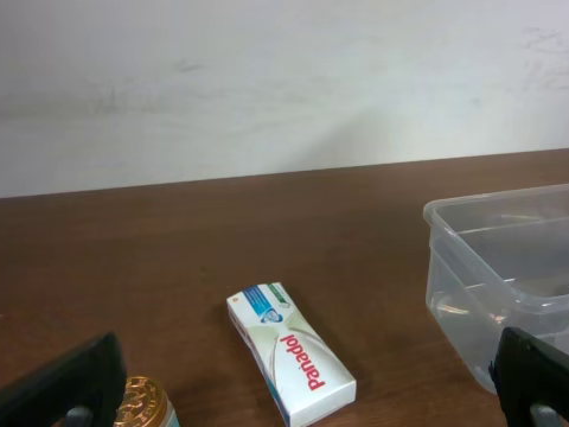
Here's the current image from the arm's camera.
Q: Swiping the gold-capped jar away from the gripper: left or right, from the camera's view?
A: left
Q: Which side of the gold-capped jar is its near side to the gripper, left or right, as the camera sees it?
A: right
